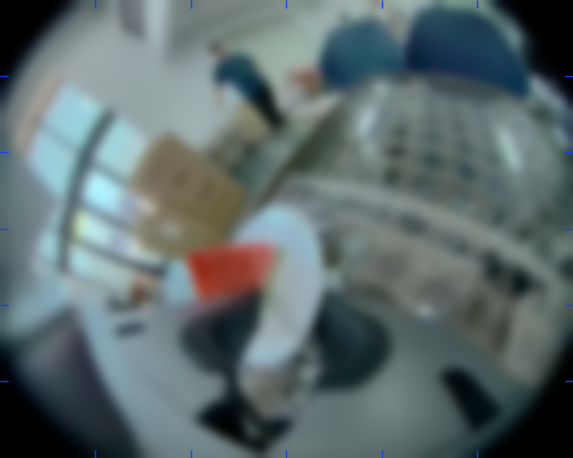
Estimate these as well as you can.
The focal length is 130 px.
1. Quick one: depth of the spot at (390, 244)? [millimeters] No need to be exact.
The camera is 97 millimetres from the spot at (390, 244).
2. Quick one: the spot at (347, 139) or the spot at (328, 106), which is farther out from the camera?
The spot at (328, 106).
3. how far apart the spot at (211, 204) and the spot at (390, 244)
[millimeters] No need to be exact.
approx 1521 millimetres
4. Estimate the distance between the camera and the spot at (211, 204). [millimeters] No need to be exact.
Depth: 1316 millimetres.
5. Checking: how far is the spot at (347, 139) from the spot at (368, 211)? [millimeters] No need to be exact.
It's about 128 millimetres.
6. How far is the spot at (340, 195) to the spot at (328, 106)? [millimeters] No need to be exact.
Just about 2759 millimetres.
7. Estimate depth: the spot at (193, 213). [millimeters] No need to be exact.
Somewhere near 1222 millimetres.
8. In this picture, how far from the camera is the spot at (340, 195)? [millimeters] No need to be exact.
The depth is 145 millimetres.
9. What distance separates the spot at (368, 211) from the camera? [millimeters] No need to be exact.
The depth is 120 millimetres.
